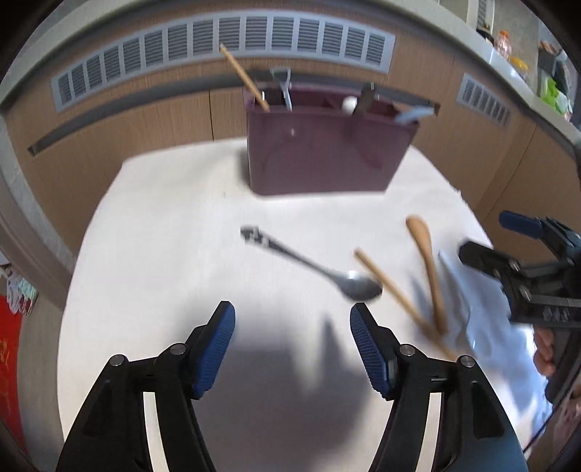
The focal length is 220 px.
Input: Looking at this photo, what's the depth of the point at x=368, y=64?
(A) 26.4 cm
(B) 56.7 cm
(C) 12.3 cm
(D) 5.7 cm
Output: (A) 26.4 cm
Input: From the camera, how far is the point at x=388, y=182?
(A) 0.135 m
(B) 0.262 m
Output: (B) 0.262 m
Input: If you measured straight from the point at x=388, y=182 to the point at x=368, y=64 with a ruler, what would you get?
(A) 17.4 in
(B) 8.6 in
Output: (B) 8.6 in
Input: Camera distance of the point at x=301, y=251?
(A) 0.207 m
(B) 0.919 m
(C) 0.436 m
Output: (A) 0.207 m
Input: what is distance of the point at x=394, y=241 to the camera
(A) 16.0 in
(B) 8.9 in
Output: (B) 8.9 in
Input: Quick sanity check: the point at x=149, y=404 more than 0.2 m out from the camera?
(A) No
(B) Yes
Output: (A) No
